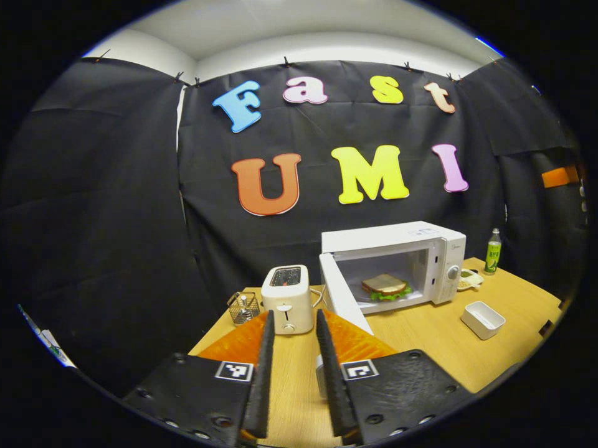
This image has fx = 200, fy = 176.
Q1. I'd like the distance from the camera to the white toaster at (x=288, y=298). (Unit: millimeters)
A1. around 452mm

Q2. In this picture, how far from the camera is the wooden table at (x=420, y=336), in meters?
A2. around 0.359m

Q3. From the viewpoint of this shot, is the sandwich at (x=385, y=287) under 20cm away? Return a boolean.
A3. false

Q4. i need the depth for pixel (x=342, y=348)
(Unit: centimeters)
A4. around 8.3cm

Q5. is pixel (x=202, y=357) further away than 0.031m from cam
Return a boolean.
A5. true

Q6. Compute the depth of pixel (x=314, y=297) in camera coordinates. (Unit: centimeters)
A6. around 67.6cm

